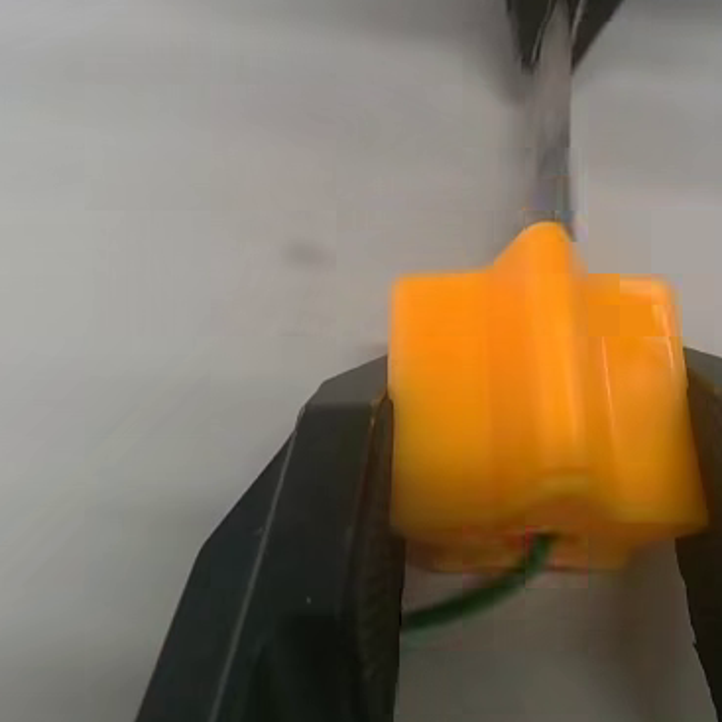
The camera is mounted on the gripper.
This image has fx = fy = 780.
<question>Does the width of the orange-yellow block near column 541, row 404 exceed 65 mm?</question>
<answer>nope</answer>
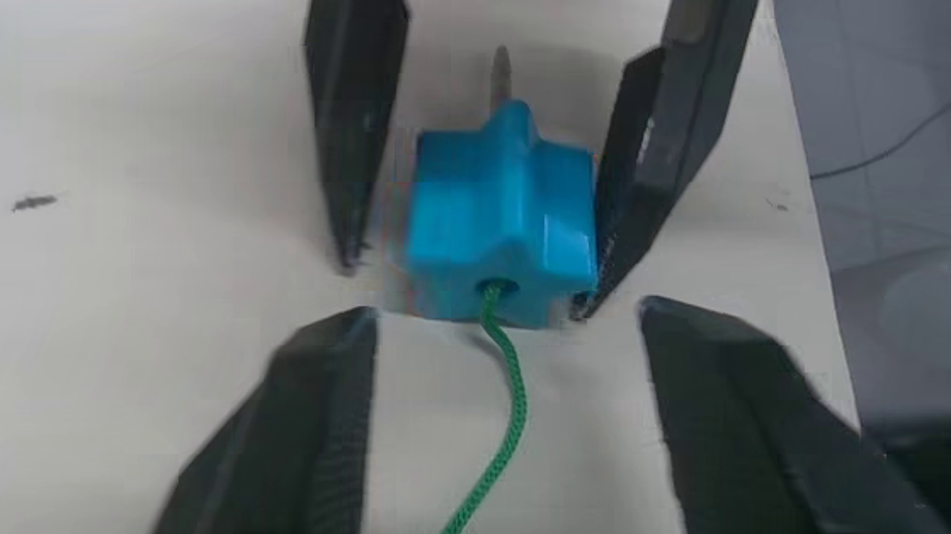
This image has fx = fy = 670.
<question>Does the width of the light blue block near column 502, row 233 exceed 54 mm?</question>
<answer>nope</answer>
